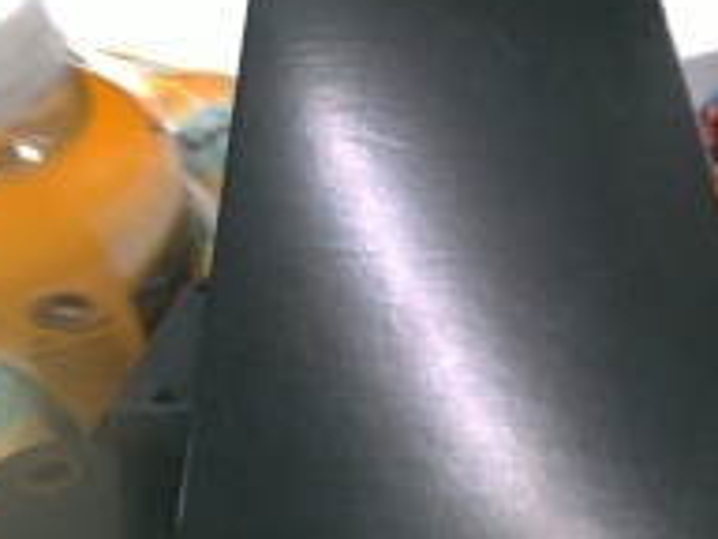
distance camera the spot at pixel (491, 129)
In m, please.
It's about 0.086 m away.
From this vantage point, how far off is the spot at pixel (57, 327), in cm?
The depth is 15.8 cm.
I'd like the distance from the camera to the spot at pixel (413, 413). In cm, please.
Approximately 6.9 cm.
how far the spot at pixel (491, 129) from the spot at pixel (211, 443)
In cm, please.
Somewhere around 4.3 cm.
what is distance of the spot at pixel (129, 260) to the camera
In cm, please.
About 15.7 cm from the camera.
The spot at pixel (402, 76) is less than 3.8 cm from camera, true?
No.
